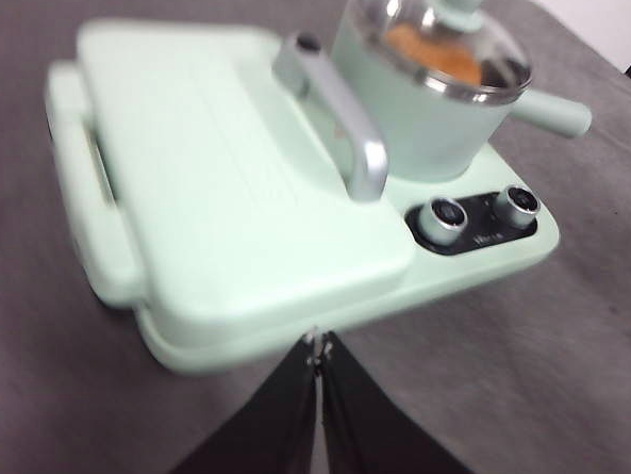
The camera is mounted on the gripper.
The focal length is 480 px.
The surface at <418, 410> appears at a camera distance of 0.331 metres.
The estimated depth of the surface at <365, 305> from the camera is 0.305 metres.
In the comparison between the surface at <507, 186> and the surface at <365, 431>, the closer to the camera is the surface at <365, 431>.
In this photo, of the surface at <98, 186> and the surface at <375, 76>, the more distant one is the surface at <375, 76>.
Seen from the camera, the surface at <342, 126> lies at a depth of 0.308 metres.
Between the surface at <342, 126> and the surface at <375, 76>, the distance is 0.067 metres.
